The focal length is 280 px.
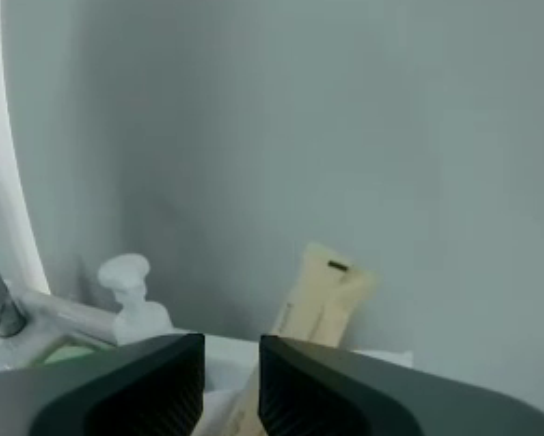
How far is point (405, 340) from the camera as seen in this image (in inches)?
14.75

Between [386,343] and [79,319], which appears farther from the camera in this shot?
[386,343]

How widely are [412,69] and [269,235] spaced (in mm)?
262

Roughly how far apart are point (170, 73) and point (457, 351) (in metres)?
0.561

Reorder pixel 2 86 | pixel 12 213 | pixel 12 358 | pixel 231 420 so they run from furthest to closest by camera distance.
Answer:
pixel 12 213
pixel 2 86
pixel 12 358
pixel 231 420

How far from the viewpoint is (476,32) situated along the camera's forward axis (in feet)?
0.773

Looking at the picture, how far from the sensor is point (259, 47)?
11.60 inches

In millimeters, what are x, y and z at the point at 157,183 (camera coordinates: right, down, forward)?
(-169, -51, 390)

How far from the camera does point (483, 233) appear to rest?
0.307 meters

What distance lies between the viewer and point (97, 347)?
27.1cm

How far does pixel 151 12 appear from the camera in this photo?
0.303 metres

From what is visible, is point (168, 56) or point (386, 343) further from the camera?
point (386, 343)

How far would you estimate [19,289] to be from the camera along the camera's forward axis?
0.340 meters

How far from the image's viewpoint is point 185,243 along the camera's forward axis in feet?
1.355

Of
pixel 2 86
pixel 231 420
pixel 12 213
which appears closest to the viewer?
pixel 231 420

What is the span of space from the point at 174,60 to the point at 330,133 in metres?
0.222

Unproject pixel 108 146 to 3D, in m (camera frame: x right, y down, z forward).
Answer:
(-0.256, -0.113, 0.389)

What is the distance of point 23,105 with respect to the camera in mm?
414

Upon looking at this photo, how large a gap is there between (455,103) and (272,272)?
12.11 inches

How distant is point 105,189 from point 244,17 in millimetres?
342

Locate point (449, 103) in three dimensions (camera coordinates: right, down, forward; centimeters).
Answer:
(19.6, -12.1, 27.0)
